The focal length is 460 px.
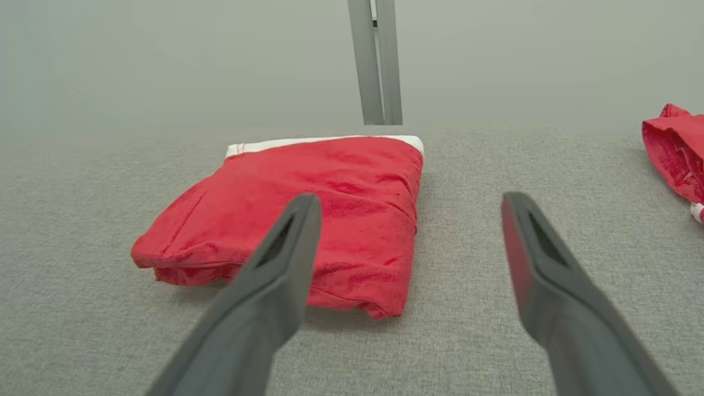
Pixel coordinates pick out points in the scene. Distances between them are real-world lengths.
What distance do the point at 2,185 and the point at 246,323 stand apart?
53.9 cm

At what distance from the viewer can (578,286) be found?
78mm

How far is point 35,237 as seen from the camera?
1.275 ft

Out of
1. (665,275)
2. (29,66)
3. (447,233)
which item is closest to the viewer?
(665,275)

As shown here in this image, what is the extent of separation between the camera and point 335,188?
313 millimetres

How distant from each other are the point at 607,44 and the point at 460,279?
0.600 metres

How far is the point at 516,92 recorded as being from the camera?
755 millimetres

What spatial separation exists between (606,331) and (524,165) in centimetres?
33.9

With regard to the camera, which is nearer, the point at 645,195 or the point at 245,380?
the point at 245,380

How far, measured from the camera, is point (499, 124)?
489 mm

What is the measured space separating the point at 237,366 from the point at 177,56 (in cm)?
92.5

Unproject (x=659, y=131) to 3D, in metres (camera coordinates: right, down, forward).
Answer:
(0.257, -0.055, 0.356)

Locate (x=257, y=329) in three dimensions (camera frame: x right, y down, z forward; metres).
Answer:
(-0.015, 0.022, 0.078)

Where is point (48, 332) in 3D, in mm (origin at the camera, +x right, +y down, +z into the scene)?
(-184, 82, 297)

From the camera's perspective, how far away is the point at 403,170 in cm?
32.2

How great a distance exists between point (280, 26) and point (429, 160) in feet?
1.696

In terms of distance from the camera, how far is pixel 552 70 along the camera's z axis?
720 mm

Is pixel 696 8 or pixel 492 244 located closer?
pixel 492 244

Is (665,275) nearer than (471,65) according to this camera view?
Yes

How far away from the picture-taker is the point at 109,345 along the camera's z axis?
281mm

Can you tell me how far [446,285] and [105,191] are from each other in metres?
0.332

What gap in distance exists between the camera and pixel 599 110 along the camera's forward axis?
735mm

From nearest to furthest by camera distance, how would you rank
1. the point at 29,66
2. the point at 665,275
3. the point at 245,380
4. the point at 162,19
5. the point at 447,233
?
the point at 245,380 → the point at 665,275 → the point at 447,233 → the point at 162,19 → the point at 29,66
